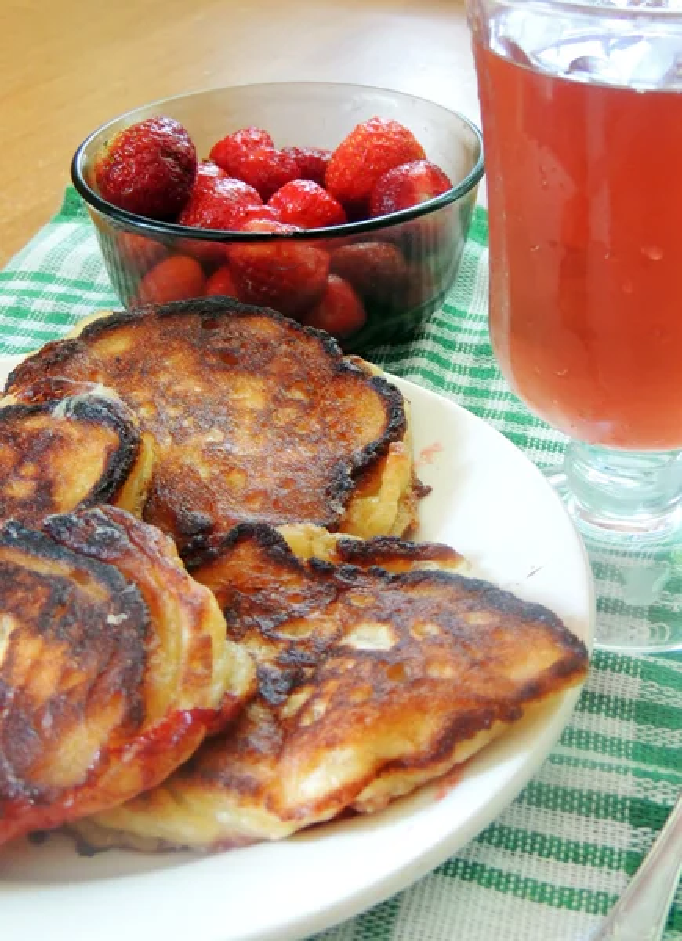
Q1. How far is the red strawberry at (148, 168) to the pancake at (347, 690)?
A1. Roughly 8.3 inches in a straight line.

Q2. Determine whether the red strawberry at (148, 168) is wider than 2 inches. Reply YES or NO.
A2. NO

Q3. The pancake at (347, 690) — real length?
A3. around 4.2 inches

